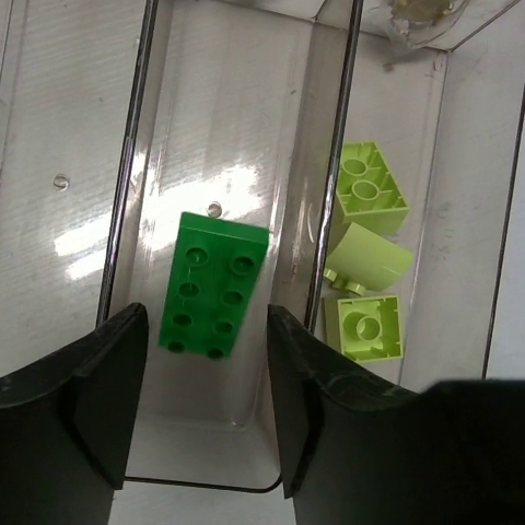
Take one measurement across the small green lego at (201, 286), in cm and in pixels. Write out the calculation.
Actual span ~ 2.8 cm
Opposite edges: (169, 280), (250, 296)
Span in pixels = sqrt((250 - 169)**2 + (296 - 280)**2) = 83 px
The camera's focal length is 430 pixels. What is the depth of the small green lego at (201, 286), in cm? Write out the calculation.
Depth = focal length * actual span / span in pixels = 430 * 2.8 / 83 = 14.5 cm
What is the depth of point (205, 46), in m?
0.22
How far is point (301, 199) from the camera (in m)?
0.21
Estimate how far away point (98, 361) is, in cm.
9.3
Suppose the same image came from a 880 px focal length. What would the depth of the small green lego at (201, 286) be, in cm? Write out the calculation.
Depth = focal length * actual span / span in pixels = 880 * 2.8 / 83 = 29.7 cm
